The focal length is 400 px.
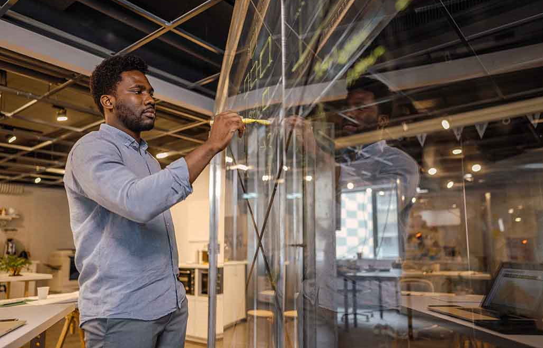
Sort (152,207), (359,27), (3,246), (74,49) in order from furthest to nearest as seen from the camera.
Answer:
(3,246)
(74,49)
(359,27)
(152,207)

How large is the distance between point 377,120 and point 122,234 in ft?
21.9

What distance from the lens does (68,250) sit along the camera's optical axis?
11.0m

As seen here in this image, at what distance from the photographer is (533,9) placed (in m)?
3.16

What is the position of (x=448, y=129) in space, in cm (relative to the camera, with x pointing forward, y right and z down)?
(759, 334, -83)

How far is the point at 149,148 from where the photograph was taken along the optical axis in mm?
7613

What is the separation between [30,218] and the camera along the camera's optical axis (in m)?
11.3

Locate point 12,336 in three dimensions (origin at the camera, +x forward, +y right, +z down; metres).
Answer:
(1.41, -0.89, 0.56)

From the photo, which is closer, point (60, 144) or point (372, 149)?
point (372, 149)

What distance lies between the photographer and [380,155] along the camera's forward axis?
3.67 m

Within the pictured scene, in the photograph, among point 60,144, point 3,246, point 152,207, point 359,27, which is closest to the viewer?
point 152,207

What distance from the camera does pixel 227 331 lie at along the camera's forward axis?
2.11 m

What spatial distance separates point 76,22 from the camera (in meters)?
3.79

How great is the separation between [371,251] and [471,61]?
315 centimetres

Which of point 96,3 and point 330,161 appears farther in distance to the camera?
point 96,3

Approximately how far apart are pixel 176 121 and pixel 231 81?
4185 millimetres

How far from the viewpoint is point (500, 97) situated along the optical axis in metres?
5.98

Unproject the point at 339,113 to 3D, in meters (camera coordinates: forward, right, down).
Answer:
(6.23, 1.06, -0.94)

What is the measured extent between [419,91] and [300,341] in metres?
5.71

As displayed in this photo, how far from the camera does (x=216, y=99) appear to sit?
282 centimetres

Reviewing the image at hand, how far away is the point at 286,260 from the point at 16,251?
38.9ft

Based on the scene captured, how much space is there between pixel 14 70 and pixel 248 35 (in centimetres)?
339
